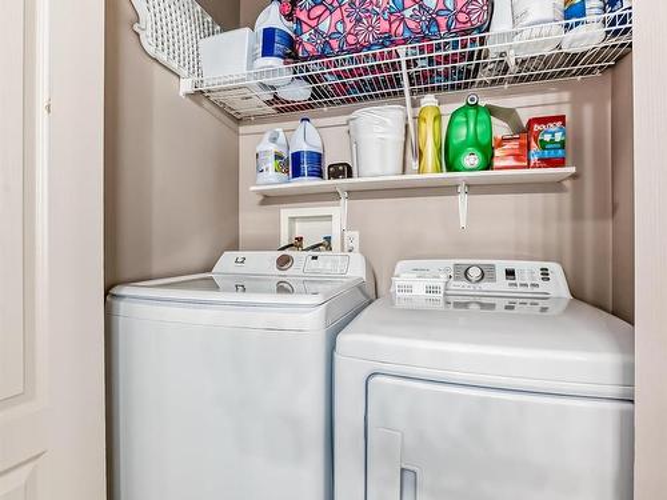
Next, the distance between the white plastic container near (378, 140) and the white detergent jug near (306, 154). Tell me briefly.
approx 1.0 feet

Could you estimate how far the white plastic container near (378, 140) is from the camera? Tell me briefly.
Approximately 5.1 feet.

please estimate depth for the yellow spray bottle near (430, 136)
Tell me briefly.
5.0 feet from the camera.

What's the distance from my viewpoint to the white detergent jug near (306, 154)? Tell me briefly.
Estimated at 5.5 feet.

What's the distance between the white plastic basket near (419, 286) and the yellow spray bottle near (430, 136)? Tell me briefly.
Just about 1.9 feet.

Distance of the white plastic basket near (419, 286) from the lens? Tell me briefly.
4.5 feet or so.

